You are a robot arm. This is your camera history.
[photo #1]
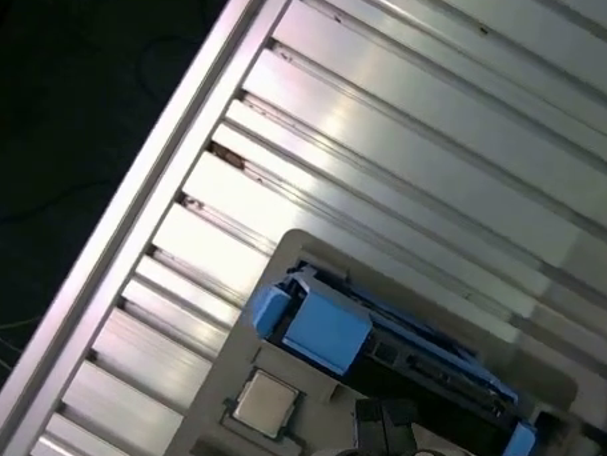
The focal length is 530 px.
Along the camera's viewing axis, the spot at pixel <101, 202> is 121.8 cm out.
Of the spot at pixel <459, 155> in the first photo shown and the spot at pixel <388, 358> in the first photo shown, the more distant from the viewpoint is the spot at pixel <459, 155> in the first photo shown.
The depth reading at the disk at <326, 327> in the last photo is 19.3 cm.
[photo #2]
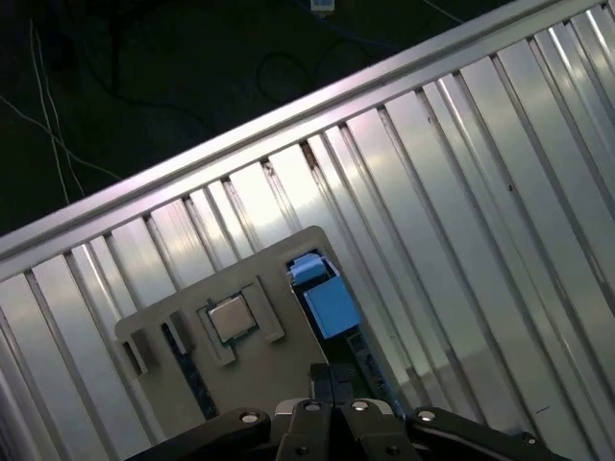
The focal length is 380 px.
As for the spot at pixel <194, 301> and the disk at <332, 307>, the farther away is the spot at pixel <194, 301>.
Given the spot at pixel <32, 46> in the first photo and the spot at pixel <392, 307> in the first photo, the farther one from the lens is the spot at pixel <32, 46> in the first photo.
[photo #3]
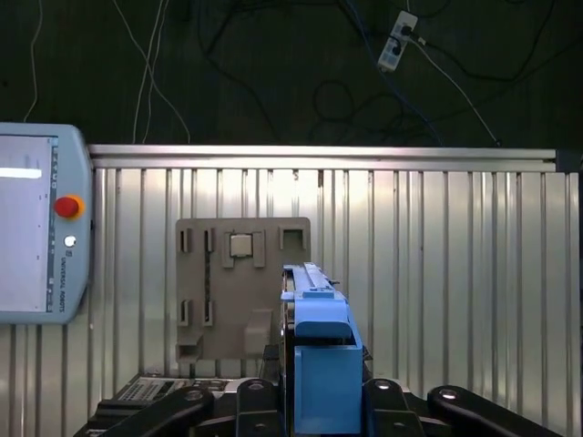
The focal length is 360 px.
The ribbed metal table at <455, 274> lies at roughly 57.6 cm from the camera.
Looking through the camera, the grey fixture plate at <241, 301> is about 55.7 cm away.
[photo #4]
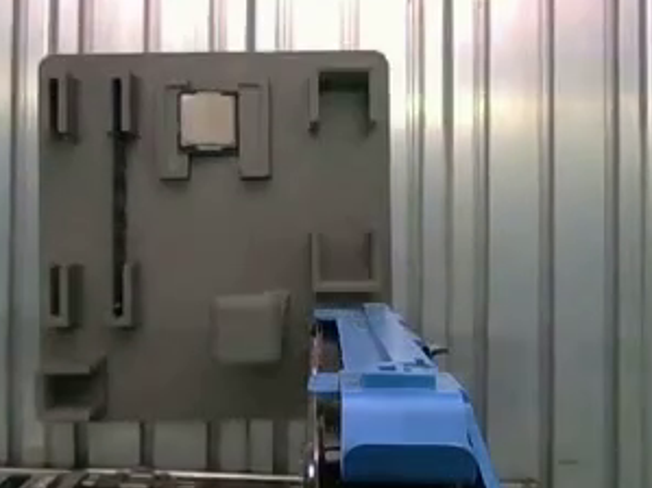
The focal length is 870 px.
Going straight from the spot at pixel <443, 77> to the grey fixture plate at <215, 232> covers 16.7 cm.
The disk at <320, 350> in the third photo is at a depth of 11.3 cm.
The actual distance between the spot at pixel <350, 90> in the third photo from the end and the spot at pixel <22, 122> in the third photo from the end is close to 125.3 cm.
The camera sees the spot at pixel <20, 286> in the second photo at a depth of 34.5 cm.
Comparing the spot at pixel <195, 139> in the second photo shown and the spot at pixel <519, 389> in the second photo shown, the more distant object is the spot at pixel <195, 139> in the second photo shown.
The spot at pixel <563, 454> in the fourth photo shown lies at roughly 52.8 cm from the camera.
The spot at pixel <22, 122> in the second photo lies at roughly 117.5 cm from the camera.
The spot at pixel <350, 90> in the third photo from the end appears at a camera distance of 35.6 cm.
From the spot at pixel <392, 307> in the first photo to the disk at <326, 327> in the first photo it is 15.2 cm.
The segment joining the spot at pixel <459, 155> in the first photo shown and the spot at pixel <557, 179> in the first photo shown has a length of 6.8 cm.
